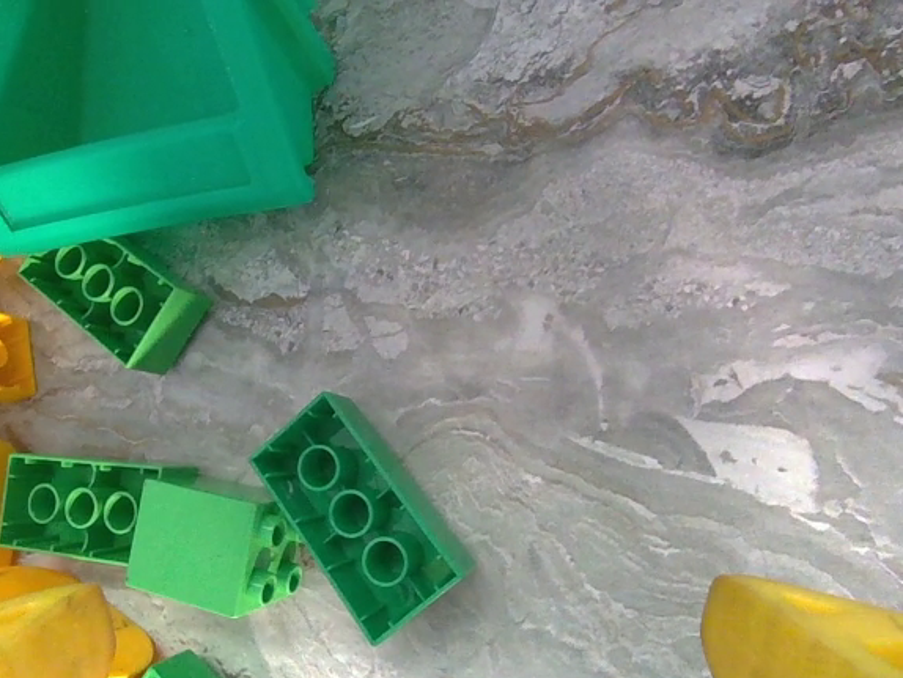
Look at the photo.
**Question:** Of the small green block at pixel (121, 298) and the green lego at pixel (365, 519), which is farther away from the fingertips on the gripper?
**Answer:** The small green block

**Question:** Direction in the image for moving the small green block at pixel (121, 298) to the green brick at pixel (70, 507)? Answer up or down.
**Answer:** Down

**Question:** Should the robot move its gripper left or right to line up with the green brick at pixel (70, 507)?
**Answer:** Left

**Question:** Will the fingertips stop short of the green brick at pixel (70, 507) if the gripper is pushed forward 200 mm?
**Answer:** Nope

